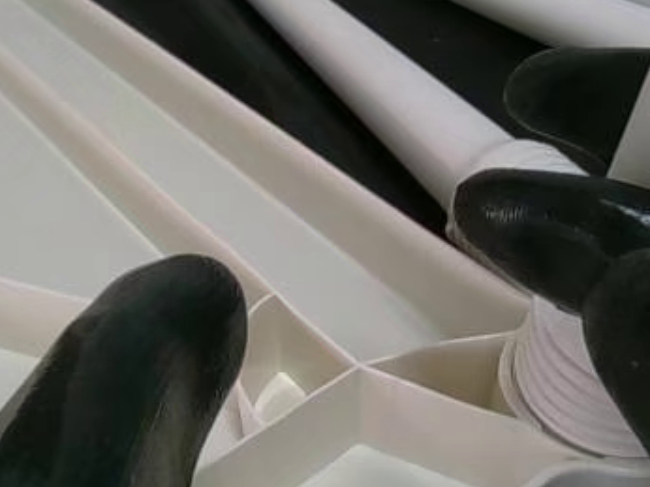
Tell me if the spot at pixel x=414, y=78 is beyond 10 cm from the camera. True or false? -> True
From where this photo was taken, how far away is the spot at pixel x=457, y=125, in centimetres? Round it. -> 23 cm
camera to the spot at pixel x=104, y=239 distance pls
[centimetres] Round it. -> 23 cm
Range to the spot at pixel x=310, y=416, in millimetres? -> 169 mm
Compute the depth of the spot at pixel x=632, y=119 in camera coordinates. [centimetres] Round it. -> 13 cm
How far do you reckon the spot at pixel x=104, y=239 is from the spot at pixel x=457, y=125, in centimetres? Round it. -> 11 cm
